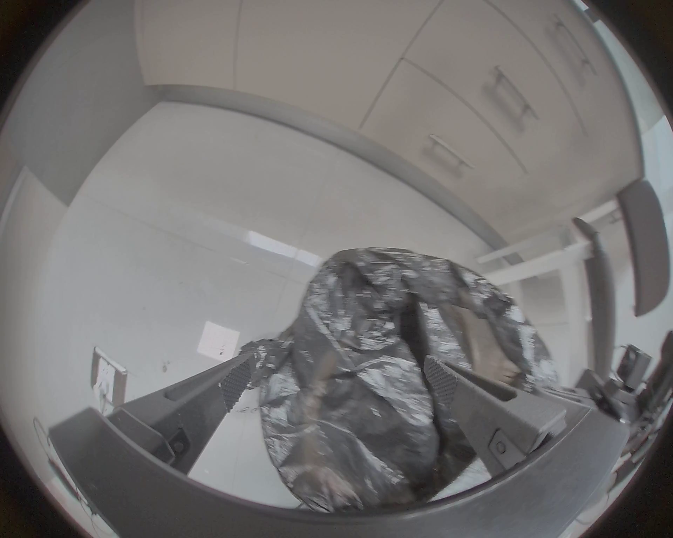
At what distance from the camera does the spot at pixel (365, 216) appear, in cm? Round it. Answer: Around 49 centimetres.
What depth would a depth sensor at the camera report for the spot at pixel (182, 348), in cm? Round it. Answer: Around 28 centimetres.
which one closer to camera, the spot at pixel (484, 263) or the spot at pixel (282, 316)? Answer: The spot at pixel (282, 316).
the depth at the spot at pixel (237, 218), in cm? Round it. Answer: Around 37 centimetres.
